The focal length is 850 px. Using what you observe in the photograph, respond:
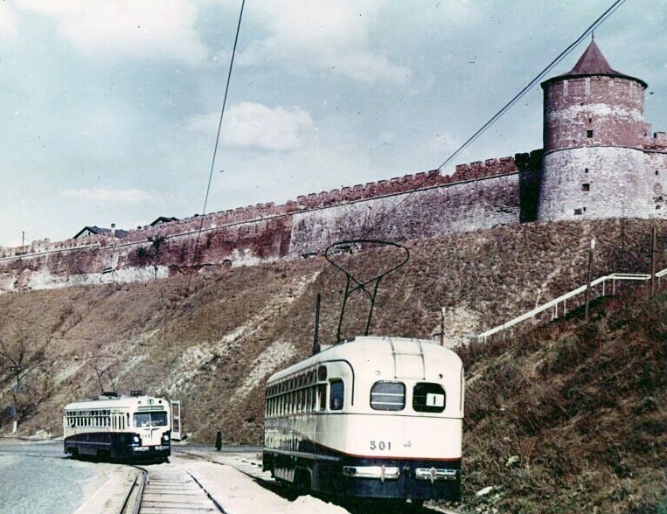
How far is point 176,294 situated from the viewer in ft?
212

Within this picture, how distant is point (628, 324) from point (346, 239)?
3945 centimetres

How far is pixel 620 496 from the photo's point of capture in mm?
13029

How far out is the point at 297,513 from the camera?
1409 centimetres

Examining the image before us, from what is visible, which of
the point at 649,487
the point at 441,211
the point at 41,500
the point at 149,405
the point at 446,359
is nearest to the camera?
the point at 649,487

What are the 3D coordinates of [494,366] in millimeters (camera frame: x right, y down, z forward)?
(4432, 3023, 23420)

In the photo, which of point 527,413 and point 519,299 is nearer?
point 527,413

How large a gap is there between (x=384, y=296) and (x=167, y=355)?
15.2 metres

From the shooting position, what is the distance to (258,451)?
118 ft

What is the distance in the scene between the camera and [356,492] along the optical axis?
14015 mm

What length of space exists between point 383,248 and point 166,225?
2776 cm

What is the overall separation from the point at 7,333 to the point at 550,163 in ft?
157

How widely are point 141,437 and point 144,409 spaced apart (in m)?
1.02

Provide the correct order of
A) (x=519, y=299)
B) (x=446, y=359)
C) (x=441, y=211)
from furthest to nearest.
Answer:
(x=441, y=211) > (x=519, y=299) > (x=446, y=359)

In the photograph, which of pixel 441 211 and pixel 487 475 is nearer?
pixel 487 475

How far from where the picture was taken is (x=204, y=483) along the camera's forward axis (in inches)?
832

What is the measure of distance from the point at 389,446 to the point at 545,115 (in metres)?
34.8

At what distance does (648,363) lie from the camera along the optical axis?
1684 cm

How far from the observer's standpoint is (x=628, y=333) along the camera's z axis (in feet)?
62.2

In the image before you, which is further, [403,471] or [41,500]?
[41,500]

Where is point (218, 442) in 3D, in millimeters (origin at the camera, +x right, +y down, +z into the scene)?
(-5040, 8114, 37128)

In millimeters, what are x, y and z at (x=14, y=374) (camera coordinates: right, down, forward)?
(-23251, 8569, 61949)

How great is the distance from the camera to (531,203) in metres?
47.3
